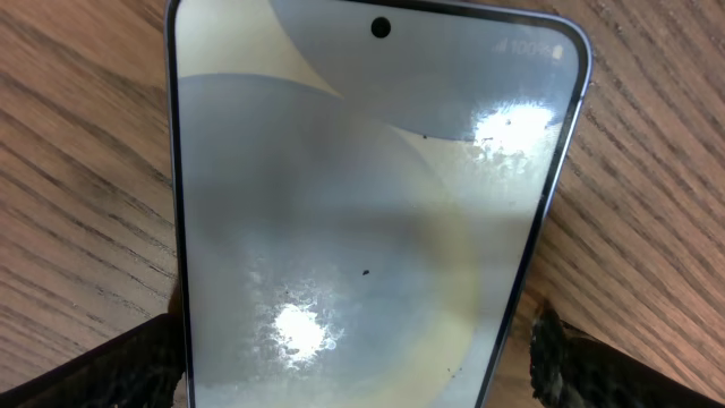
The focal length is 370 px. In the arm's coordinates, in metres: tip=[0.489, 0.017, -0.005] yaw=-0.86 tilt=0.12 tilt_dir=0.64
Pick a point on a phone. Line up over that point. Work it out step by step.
Phone: pixel (374, 113)
Where the gripper would land: (360, 334)
Offset right in the picture ≈ 0.003 m
Offset up in the picture ≈ 0.057 m
Picture right, in the arm's axes = (cos(yaw), sin(yaw)) = (cos(-0.86), sin(-0.86)) = (0.652, -0.758)
Picture up, in the arm's axes = (-sin(yaw), cos(yaw)) = (0.758, 0.652)
Move = offset right × picture right + offset up × picture up = 0.003 × (0.652, -0.758) + 0.057 × (0.758, 0.652) = (0.045, 0.035) m
Goal = tip + move = (0.489, 0.017) + (0.045, 0.035) = (0.534, 0.052) m
Length of the move = √(0.045² + 0.035²) = 0.057 m
Already lined up (within 0.02 m)? 0.057 ≥ 0.02, so no
